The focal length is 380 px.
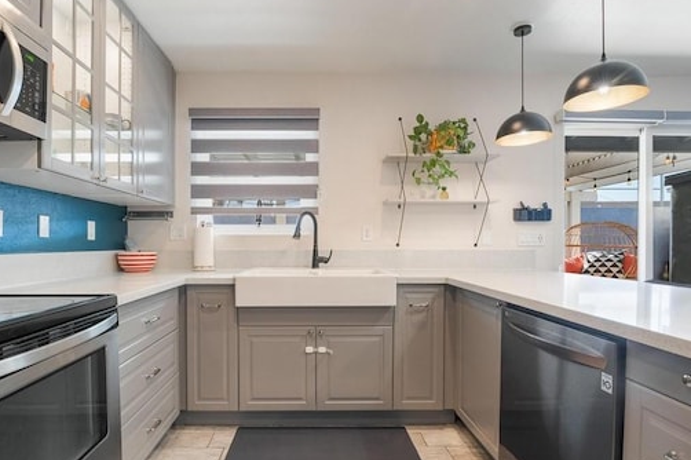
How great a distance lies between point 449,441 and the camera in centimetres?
207

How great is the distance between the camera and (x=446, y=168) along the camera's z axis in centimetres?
277

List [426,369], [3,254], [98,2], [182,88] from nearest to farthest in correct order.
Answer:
[3,254] < [98,2] < [426,369] < [182,88]

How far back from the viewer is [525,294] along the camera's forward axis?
5.05 ft

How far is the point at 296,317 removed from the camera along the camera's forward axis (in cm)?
214

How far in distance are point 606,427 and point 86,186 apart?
7.09 ft

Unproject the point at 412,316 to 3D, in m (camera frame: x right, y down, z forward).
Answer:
(0.38, 0.51, 2.24)

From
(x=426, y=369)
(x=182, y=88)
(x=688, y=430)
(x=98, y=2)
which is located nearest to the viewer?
(x=688, y=430)

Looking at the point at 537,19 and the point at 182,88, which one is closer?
the point at 537,19

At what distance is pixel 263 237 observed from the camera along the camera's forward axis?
2.77 m

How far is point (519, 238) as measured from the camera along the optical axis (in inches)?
117

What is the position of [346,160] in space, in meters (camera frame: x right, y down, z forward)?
(0.00, -0.51, 2.86)

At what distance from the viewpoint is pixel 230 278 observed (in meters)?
2.12

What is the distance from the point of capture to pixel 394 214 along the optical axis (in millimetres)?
2883

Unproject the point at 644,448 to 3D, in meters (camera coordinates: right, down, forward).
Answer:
(0.73, 0.54, 0.97)

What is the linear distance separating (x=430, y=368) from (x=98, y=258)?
2.07 meters

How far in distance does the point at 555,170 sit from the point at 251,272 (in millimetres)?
2361

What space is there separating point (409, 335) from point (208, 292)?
47.1 inches

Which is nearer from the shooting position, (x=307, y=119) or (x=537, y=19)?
(x=537, y=19)

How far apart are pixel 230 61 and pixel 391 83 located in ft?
3.82

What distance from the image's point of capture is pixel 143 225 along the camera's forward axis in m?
2.67

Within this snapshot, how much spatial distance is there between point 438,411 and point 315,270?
45.9 inches

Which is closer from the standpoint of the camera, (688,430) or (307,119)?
(688,430)
